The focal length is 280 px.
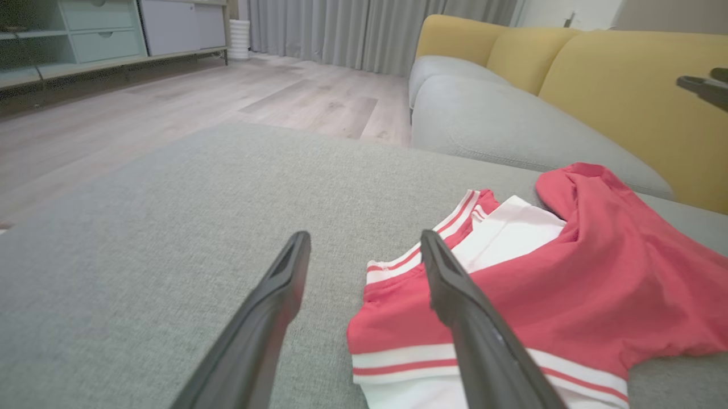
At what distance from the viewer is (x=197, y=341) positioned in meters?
0.155

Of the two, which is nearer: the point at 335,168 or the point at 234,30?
the point at 335,168

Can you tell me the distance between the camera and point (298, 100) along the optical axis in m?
1.930

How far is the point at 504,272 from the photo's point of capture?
0.171 m

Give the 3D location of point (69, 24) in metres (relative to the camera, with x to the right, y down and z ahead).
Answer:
(-1.454, -0.951, 1.259)

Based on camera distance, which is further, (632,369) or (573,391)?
(632,369)

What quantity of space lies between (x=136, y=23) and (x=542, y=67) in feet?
7.692

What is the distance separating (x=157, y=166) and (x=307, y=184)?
0.577ft

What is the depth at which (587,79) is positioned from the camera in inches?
41.24

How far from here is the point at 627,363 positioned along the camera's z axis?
158 millimetres

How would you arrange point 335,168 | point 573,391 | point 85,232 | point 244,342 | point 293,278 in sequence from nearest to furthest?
point 244,342
point 293,278
point 573,391
point 85,232
point 335,168

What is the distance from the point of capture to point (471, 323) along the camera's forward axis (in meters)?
0.068

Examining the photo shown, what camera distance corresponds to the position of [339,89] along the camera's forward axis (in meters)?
2.374

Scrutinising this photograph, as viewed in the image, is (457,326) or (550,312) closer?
(457,326)

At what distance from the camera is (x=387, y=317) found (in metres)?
0.157

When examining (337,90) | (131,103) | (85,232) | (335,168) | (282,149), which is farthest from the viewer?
(337,90)

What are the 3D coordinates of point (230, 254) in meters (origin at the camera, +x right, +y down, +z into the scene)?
(-0.099, 0.028, 0.204)

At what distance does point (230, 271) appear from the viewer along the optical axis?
0.633 ft

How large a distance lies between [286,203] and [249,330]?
0.201 metres

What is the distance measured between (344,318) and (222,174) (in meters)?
0.212

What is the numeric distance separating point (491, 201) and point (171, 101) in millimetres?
1902

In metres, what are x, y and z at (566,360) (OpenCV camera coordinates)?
(0.115, 0.082, 0.152)

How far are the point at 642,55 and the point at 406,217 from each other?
1.113 metres
